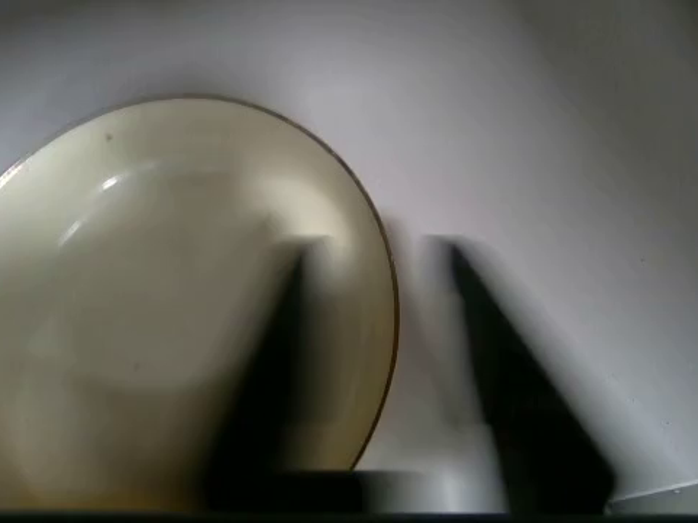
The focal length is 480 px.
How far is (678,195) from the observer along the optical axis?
0.142m

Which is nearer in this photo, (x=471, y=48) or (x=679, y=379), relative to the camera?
(x=679, y=379)

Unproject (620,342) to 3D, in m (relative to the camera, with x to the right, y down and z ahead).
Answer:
(0.074, 0.022, 0.132)

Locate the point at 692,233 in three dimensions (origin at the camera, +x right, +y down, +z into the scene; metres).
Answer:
(0.099, -0.008, 0.138)

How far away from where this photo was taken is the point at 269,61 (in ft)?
0.575

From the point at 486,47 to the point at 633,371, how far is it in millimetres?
114

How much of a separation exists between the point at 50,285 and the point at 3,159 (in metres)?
0.061

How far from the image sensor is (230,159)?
0.494 feet

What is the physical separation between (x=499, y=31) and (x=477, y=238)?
0.079 m

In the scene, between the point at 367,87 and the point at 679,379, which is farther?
the point at 367,87

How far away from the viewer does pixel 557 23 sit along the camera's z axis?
0.167m

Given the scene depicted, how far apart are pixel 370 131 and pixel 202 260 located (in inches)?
2.73

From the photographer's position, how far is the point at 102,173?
0.152m

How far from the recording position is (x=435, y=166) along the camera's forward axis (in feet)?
0.509

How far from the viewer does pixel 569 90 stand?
6.21 inches

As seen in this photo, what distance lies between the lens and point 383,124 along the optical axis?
0.162 m

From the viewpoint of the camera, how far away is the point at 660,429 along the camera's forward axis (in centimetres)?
12.4

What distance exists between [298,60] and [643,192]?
122 mm

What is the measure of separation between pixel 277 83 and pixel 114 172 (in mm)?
64

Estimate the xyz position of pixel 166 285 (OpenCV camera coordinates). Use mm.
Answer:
(-57, 8, 149)
